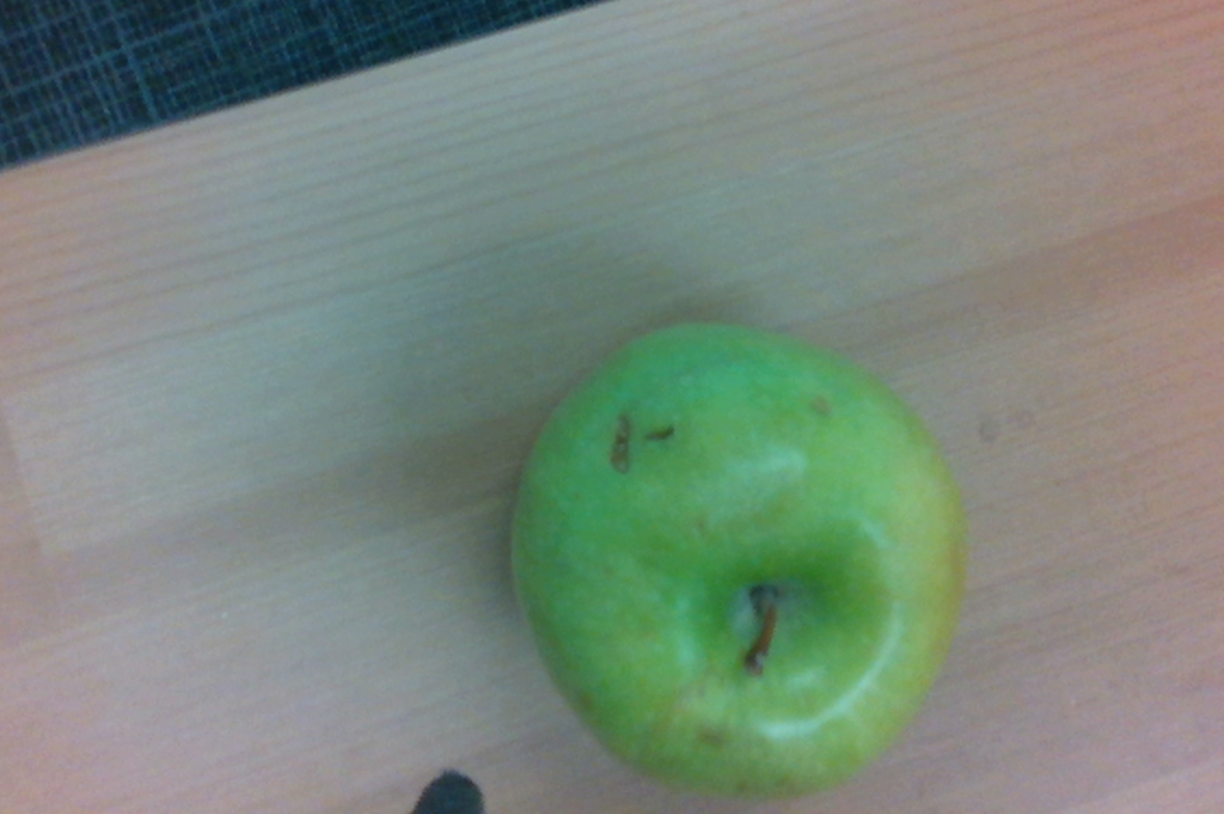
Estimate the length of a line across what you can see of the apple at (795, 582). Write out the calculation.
True size ≈ 6.2 cm
Opposite edges: (520, 490), (951, 634)
Apparent size = √((951 − 520)² + (634 − 490)²) = 454 px
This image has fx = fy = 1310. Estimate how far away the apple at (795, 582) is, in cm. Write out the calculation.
Distance from the camera = focal length × true size / apparent size = 1310 × 6.2 / 454 = 17.9 cm
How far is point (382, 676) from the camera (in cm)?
21.0
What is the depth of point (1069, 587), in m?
0.219
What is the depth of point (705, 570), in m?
0.172
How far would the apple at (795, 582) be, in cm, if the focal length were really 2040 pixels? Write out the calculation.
Distance from the camera = focal length × true size / apparent size = 2040 × 6.2 / 454 = 27.9 cm
